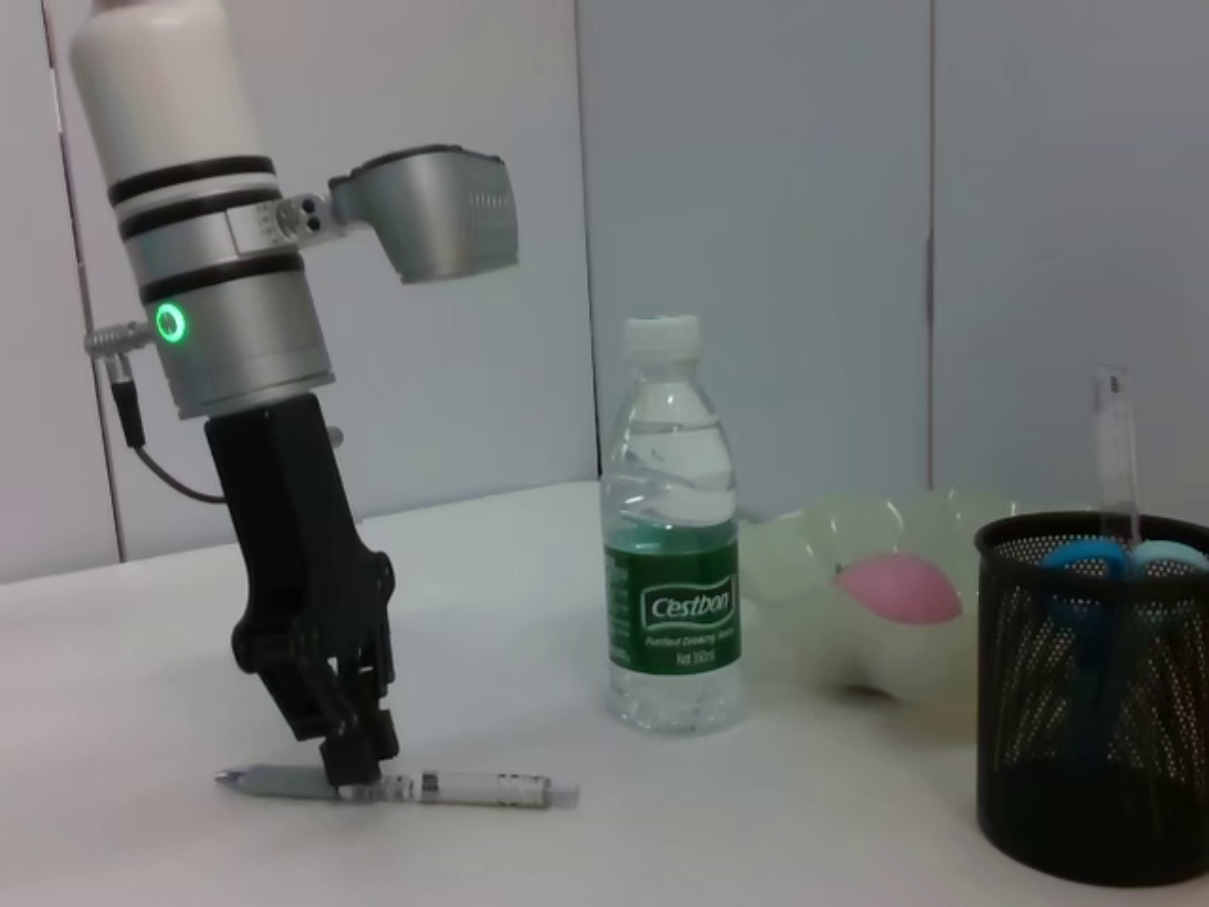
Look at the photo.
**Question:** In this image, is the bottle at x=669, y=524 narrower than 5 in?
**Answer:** yes

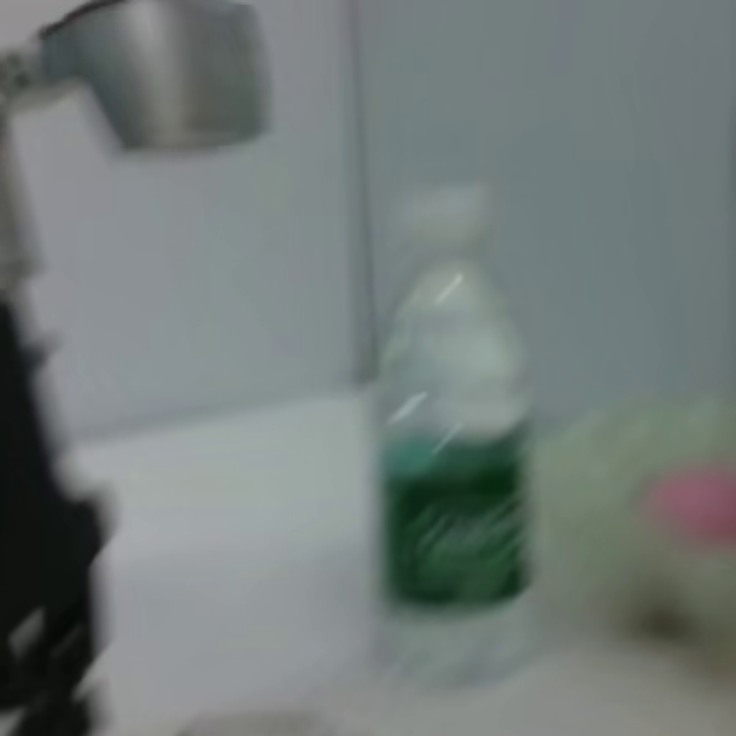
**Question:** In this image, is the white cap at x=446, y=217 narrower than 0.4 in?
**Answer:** no

